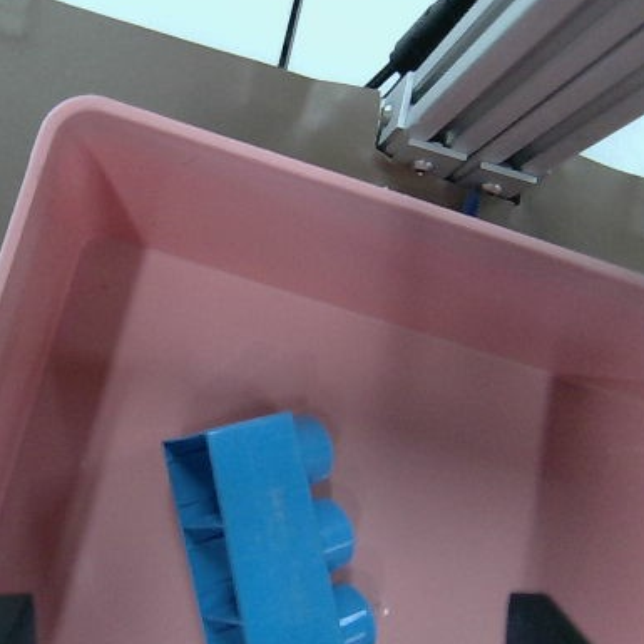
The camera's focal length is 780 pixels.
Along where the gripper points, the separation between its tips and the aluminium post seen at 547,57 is 10.0 cm.
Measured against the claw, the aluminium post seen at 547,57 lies right.
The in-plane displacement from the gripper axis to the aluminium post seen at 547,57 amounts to 9.1 cm right and 13.2 cm up.
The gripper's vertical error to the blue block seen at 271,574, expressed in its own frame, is 4.1 cm down.
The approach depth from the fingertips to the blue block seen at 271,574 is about 10.5 cm.
